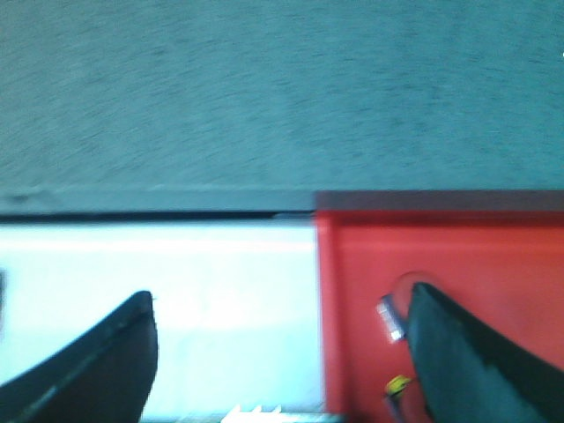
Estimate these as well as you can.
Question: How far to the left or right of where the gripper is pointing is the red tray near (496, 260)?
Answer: Right: 18.6cm.

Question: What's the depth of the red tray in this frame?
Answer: 38.5cm.

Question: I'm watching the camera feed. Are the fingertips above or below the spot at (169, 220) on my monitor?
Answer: Below.

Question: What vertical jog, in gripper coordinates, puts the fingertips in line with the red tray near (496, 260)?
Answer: Down: 11.3cm.

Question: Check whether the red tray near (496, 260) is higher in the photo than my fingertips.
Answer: Yes.

